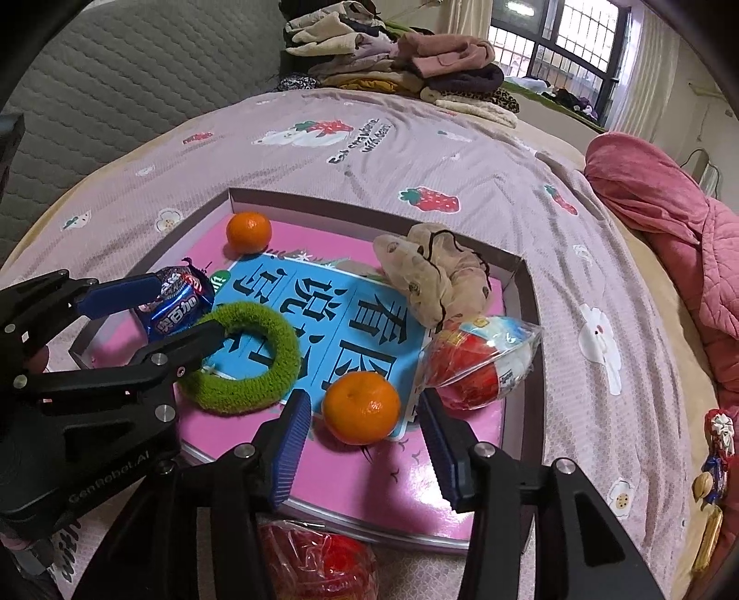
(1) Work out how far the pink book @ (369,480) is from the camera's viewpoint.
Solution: 12.8 centimetres
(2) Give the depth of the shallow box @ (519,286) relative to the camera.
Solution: 21.0 centimetres
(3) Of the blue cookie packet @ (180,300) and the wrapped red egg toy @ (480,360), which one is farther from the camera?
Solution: the blue cookie packet
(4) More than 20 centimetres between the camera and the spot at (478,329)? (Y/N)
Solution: N
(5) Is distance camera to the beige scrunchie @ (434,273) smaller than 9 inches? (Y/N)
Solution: Y
